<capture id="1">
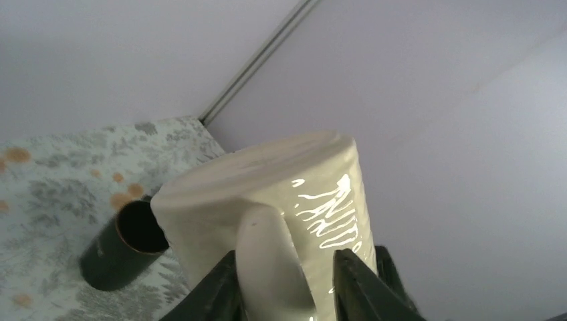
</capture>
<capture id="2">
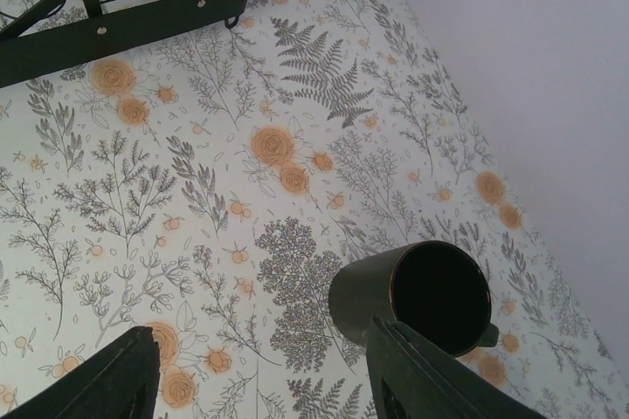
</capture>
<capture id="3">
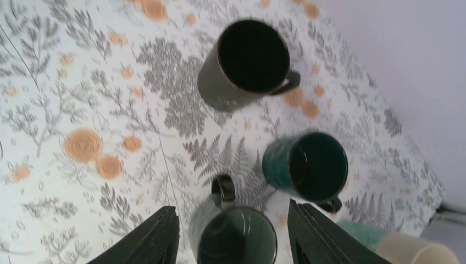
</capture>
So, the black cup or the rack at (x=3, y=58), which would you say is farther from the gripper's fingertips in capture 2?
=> The rack.
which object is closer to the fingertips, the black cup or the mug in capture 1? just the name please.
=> The mug.
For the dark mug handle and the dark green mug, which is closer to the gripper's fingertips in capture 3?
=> The dark mug handle.
